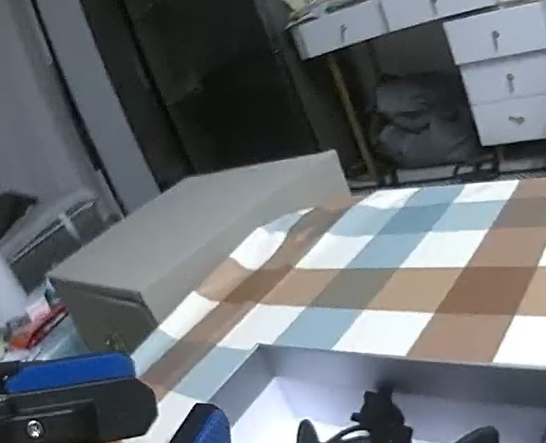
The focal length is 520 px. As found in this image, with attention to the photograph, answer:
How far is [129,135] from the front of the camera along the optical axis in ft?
9.92

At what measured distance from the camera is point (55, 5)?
2.87 m

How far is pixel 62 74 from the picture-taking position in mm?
3123

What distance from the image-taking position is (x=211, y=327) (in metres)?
0.50

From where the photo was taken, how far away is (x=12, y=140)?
10.447 feet

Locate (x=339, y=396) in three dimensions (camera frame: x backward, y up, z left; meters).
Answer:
(-0.275, -0.096, -0.035)

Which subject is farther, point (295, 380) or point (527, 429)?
point (295, 380)

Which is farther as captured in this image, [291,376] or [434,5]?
[434,5]

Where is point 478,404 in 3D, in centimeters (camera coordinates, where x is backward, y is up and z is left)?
(-21.2, -8.3, -9.1)

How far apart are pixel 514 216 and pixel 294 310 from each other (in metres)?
0.22

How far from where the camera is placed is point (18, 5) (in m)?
3.00

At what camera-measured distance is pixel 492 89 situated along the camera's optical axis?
1585mm

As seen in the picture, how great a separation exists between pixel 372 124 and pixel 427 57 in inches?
14.73

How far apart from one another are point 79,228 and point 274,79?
0.96 metres

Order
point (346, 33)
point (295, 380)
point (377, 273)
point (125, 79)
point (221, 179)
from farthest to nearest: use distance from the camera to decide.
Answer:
1. point (125, 79)
2. point (346, 33)
3. point (221, 179)
4. point (377, 273)
5. point (295, 380)

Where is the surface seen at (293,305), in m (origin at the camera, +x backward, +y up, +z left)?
(-0.466, -0.075, -0.018)

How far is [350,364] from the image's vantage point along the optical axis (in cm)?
25.6

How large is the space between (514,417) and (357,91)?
2077 millimetres

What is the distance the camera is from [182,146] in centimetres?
276.9

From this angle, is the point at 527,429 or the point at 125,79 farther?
the point at 125,79

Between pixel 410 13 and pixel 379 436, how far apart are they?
1.64m

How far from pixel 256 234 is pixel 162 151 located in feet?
7.92

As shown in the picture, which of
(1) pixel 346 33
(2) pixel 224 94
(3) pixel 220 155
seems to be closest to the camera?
(1) pixel 346 33
